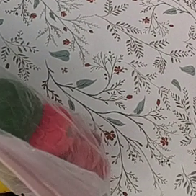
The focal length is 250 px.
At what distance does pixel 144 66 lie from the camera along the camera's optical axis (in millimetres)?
408

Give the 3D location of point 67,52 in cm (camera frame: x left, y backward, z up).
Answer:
(4.9, -39.3, 7.3)

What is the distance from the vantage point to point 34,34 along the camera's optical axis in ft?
1.283

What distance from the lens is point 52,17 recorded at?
0.403m

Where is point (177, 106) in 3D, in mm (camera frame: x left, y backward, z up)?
(-134, -401, -16)

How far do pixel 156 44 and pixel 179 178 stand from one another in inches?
9.03

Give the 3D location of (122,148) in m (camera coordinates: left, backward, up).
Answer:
(-0.038, -0.373, -0.076)

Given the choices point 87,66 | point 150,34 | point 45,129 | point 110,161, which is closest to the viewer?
point 45,129

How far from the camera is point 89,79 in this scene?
38.8 centimetres

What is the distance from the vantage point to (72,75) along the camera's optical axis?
1.265 ft

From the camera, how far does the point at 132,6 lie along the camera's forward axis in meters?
0.431

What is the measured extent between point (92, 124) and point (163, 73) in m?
0.149

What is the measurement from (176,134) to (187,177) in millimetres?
75

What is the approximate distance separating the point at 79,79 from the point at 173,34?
0.639ft

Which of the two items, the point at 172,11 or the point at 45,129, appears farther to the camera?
the point at 172,11

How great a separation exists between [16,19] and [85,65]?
146 millimetres

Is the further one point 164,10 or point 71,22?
point 164,10

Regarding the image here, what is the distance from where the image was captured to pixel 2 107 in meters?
0.212

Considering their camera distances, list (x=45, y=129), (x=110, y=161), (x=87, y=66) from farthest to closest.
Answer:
(x=87, y=66), (x=110, y=161), (x=45, y=129)

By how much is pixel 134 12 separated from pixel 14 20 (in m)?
0.217

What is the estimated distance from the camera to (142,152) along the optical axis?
0.376m

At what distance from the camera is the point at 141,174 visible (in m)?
0.368

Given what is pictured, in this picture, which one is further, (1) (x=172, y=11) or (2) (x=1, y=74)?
(1) (x=172, y=11)
